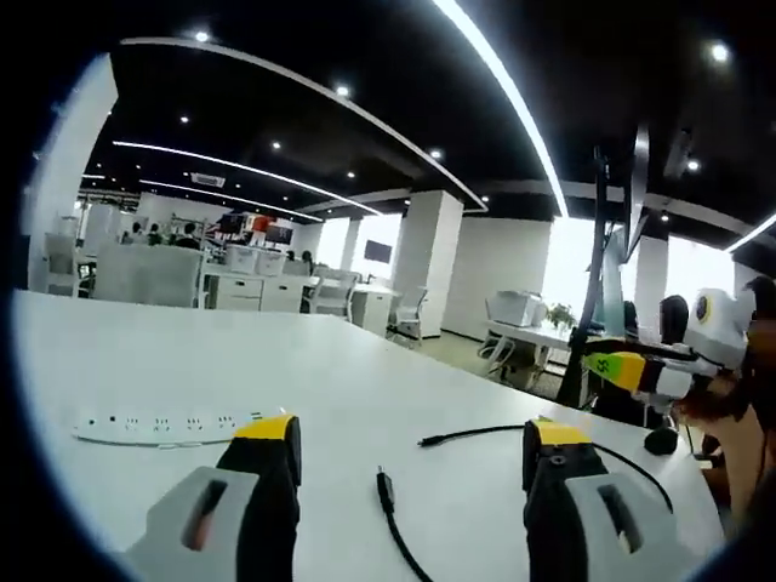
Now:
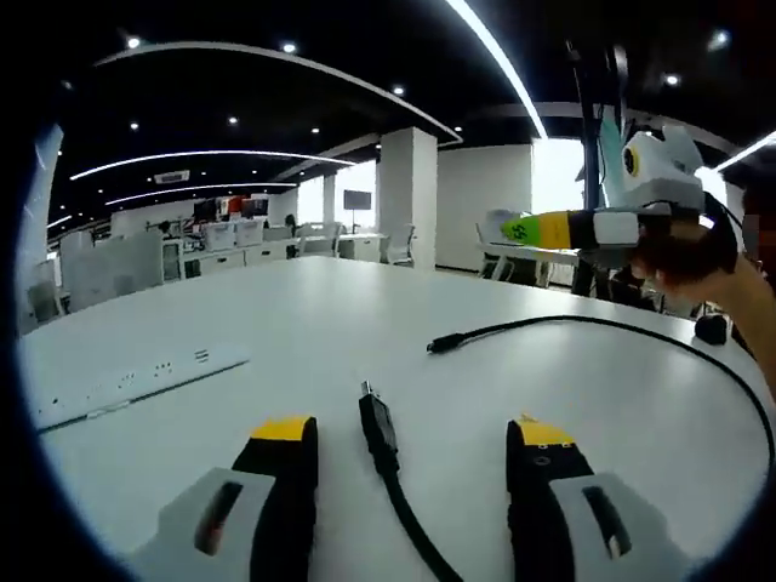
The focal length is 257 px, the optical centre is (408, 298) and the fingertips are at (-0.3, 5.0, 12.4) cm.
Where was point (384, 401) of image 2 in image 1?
[389, 476]
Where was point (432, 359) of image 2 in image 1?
[421, 449]
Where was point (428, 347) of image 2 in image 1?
[418, 443]
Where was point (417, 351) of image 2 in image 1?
[410, 441]
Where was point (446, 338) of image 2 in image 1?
[434, 437]
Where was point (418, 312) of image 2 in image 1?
[416, 402]
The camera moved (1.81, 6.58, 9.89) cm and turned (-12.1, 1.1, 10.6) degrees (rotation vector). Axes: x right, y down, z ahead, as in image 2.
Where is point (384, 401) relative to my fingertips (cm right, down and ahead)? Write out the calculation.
Match in image 1: (389, 476)
Lens distortion: too large to triangulate
Estimated depth: about 14.5 cm
Right of the camera: about -1.4 cm
Down from the camera: about 6.2 cm
From the fingertips = (right, down, depth) - fingertips = (-1.4, 6.2, 14.5) - (-0.3, 5.0, 12.4) = (-1.1, 1.2, 2.1) cm
Between the fingers? no
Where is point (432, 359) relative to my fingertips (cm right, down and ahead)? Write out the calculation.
Match in image 1: (421, 449)
Lens distortion: too large to triangulate
Estimated depth: about 19.8 cm
Right of the camera = (x - centre x) * depth / focal length = (432 - 408) * 19.8 / 257 = 1.8 cm
Down from the camera = (y - centre y) * depth / focal length = (359 - 298) * 19.8 / 257 = 4.7 cm
From the fingertips = (right, down, depth) - fingertips = (1.8, 4.7, 19.8) - (-0.3, 5.0, 12.4) = (2.1, -0.3, 7.4) cm
Between the fingers? no
